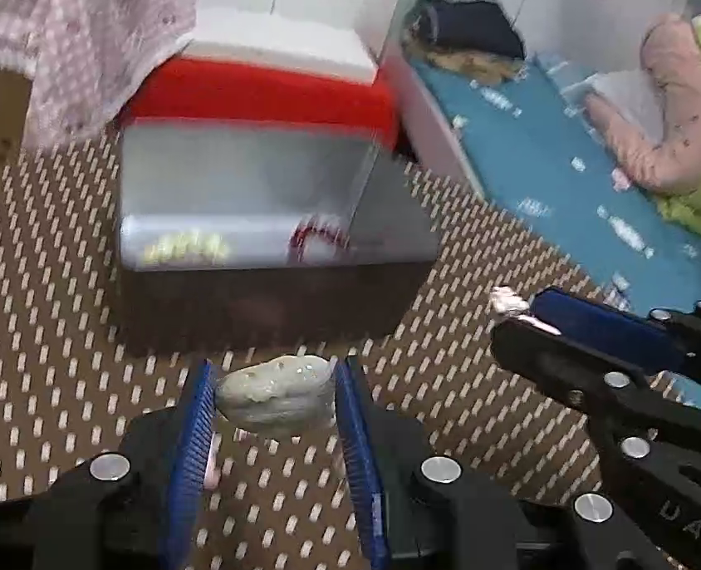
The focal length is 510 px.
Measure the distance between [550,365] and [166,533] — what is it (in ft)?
0.39

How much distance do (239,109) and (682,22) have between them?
53.45 inches

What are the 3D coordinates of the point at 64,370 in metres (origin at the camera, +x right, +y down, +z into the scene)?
(-0.129, 0.042, 0.208)

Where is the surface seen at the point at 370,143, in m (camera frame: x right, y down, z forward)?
(0.013, -0.081, 0.287)

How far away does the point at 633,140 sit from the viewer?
128.1 centimetres

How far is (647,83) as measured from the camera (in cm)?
128.3

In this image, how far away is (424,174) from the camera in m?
0.41

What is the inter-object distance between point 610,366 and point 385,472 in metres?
0.09

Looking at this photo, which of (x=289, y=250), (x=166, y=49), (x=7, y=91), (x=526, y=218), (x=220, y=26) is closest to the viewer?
(x=289, y=250)

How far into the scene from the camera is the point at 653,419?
11.3cm

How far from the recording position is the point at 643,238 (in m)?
1.10

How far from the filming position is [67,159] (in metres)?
0.30

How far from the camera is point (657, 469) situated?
0.10 metres

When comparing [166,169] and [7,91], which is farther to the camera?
[7,91]

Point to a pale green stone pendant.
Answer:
[276,402]

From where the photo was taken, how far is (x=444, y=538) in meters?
0.07

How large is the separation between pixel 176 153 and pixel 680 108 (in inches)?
55.33

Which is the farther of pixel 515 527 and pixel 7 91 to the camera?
pixel 7 91
